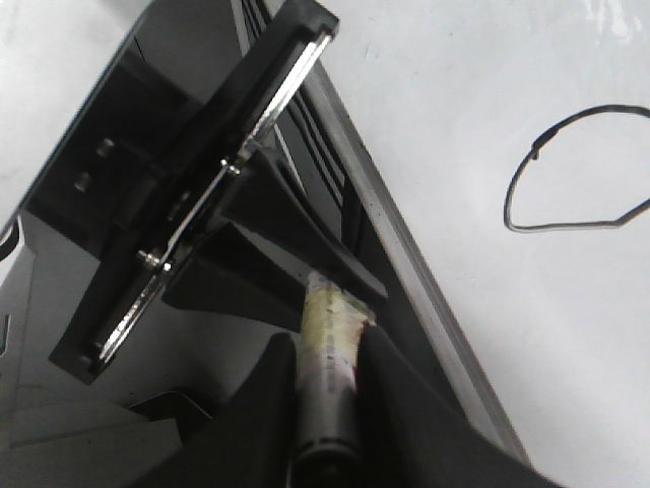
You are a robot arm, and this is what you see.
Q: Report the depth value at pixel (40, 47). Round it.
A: 8 centimetres or so.
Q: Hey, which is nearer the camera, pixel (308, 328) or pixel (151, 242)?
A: Pretty sure it's pixel (308, 328).
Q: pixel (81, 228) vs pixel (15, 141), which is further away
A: Probably pixel (81, 228).
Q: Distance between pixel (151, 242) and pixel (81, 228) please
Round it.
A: About 2 centimetres.
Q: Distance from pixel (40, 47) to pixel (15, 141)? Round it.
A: roughly 2 centimetres
